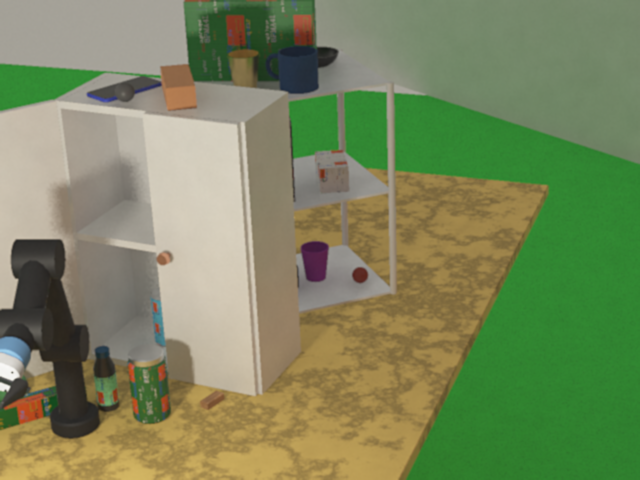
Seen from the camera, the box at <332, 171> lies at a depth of 3.0 meters.
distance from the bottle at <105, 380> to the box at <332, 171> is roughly 0.7 meters
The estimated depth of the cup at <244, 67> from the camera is 2.8 meters.
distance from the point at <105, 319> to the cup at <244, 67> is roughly 0.6 meters
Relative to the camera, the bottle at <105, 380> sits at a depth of 2.6 meters.
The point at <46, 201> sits 2.7 meters from the camera.
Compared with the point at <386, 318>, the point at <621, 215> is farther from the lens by 2.6 meters.
